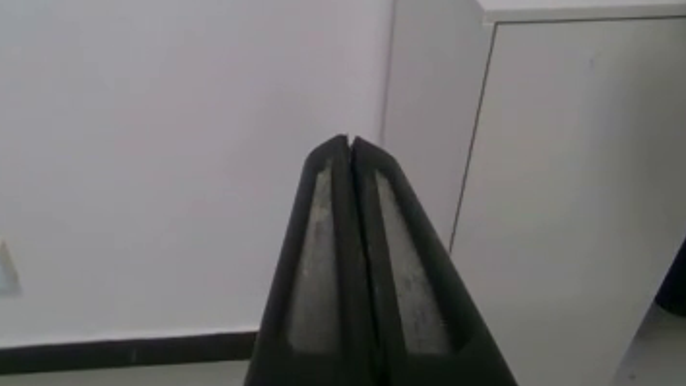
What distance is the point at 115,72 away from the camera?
2.223 feet

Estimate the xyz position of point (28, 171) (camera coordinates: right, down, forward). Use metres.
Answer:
(-0.382, -0.026, 0.742)

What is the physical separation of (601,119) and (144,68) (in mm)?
461

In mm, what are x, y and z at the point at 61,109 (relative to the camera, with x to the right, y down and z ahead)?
(-319, -94, 695)

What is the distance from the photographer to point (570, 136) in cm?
48.3

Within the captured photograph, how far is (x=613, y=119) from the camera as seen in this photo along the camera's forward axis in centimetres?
48.0

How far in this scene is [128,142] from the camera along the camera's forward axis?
73.7cm

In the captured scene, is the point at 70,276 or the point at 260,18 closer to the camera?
the point at 260,18

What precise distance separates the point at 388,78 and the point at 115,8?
0.993 ft

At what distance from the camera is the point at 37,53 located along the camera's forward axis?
64.9cm

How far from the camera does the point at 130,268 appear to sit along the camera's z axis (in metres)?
0.87

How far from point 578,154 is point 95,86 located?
1.632 feet

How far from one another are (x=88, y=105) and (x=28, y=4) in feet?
0.41

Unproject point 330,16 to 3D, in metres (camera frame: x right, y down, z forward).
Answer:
(-0.015, -0.187, 0.675)

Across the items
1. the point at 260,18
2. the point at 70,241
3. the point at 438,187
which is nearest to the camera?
the point at 438,187

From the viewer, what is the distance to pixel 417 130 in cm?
61.6

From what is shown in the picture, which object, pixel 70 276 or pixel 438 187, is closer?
pixel 438 187

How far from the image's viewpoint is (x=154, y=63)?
2.225 ft

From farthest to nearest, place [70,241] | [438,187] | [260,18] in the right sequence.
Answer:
[70,241]
[260,18]
[438,187]

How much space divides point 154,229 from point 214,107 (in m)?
0.21

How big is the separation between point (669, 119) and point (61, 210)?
2.220 feet

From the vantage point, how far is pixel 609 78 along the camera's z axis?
456mm

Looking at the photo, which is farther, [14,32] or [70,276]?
[70,276]
